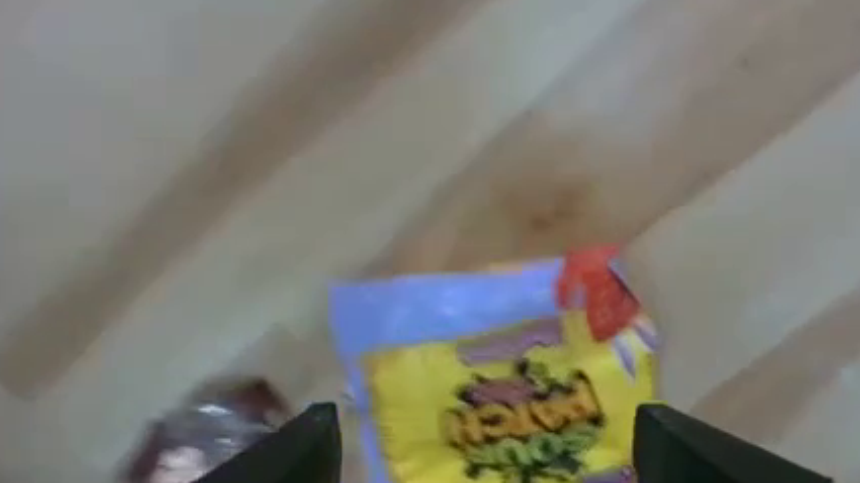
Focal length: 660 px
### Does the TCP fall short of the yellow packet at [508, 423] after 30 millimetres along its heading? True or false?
true

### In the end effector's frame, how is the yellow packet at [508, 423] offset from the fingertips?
9 millimetres right, 26 millimetres down, 50 millimetres forward

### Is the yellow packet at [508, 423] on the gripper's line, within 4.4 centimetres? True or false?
true

